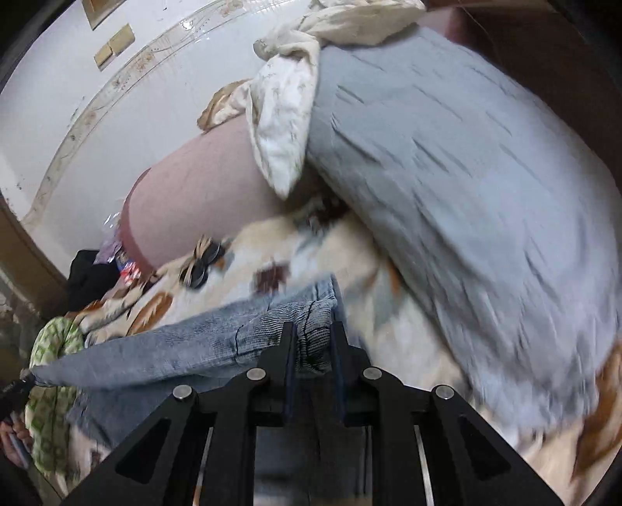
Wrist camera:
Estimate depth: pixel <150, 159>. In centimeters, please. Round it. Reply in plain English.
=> In this image, the depth of pixel <150, 159> is roughly 60 centimeters.
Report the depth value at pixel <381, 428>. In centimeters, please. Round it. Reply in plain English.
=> From the viewpoint of this photo, pixel <381, 428> is 5 centimeters away.
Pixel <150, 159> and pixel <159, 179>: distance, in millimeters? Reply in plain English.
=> The vector from pixel <150, 159> to pixel <159, 179> has a length of 261 millimeters.
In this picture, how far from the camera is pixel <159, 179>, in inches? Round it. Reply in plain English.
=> The estimated depth of pixel <159, 179> from the camera is 18 inches.
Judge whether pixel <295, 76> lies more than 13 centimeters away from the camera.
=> yes
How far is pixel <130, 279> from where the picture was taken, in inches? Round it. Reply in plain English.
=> The distance from the camera to pixel <130, 279> is 21 inches.
